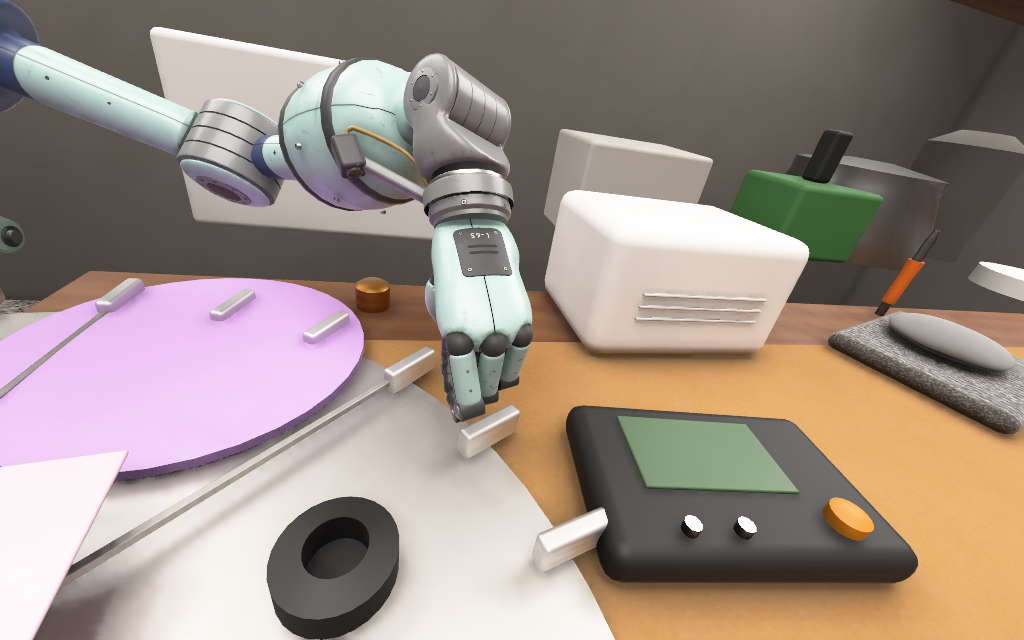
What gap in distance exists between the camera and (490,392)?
0.884 feet

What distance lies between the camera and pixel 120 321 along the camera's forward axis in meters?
0.39

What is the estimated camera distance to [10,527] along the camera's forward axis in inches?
7.66

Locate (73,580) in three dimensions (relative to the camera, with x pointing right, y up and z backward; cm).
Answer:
(-23.2, -13.8, -21.2)

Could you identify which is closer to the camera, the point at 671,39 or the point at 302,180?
the point at 302,180

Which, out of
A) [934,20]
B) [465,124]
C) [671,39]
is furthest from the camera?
[934,20]

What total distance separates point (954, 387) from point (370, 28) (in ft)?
5.87

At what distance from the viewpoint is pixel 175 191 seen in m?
1.53

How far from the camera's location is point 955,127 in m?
2.13

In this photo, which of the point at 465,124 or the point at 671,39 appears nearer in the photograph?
the point at 465,124

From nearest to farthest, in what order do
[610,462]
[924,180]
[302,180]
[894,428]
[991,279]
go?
[610,462] < [302,180] < [894,428] < [924,180] < [991,279]

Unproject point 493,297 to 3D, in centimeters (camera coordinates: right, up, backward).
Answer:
(-1.2, 1.4, -25.0)

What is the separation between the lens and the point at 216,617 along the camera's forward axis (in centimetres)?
21.6

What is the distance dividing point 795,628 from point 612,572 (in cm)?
12.7

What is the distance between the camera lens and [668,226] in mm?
456

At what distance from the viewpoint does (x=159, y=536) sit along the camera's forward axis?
0.25 metres

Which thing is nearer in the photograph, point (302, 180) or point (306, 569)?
point (306, 569)

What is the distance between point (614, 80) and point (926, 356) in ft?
4.93

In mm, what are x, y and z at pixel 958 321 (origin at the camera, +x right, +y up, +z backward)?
(971, -3, -870)

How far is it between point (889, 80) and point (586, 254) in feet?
8.11

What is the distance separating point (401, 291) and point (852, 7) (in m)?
2.36

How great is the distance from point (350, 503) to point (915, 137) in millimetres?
3105

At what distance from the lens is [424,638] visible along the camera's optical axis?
22.3 cm
